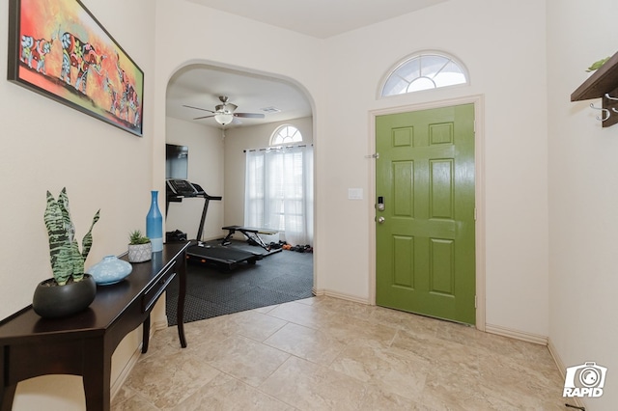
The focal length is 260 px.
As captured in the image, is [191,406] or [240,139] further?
[240,139]

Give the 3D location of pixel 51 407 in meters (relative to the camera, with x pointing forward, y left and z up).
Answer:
(1.08, 1.08, -0.85)

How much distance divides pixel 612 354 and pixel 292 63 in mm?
3328

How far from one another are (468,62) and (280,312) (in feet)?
9.95

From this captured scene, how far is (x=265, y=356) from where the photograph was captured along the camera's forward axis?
1966mm

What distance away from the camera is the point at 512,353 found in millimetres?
2004

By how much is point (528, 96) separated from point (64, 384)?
3539 millimetres

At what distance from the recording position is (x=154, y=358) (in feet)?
6.36

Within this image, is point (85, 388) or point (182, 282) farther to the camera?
point (182, 282)

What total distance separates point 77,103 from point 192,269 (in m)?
3.50

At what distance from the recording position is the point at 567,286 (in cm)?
173

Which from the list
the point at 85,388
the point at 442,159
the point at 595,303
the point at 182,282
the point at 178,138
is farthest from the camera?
the point at 178,138

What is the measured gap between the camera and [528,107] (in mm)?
2158

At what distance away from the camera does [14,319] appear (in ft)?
2.89

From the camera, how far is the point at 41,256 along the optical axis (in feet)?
3.43

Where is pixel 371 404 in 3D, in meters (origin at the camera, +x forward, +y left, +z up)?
(1.52, -0.37, -1.18)

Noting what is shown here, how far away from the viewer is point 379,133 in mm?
2783

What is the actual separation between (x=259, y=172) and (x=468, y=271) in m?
5.05

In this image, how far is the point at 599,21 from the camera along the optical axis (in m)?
1.34

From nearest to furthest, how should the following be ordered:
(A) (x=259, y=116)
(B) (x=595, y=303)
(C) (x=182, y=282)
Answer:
(B) (x=595, y=303), (C) (x=182, y=282), (A) (x=259, y=116)

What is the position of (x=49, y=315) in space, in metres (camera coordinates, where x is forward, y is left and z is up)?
(0.86, 0.86, -0.37)

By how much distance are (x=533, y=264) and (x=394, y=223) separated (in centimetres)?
117

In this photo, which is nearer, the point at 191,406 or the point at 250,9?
the point at 191,406
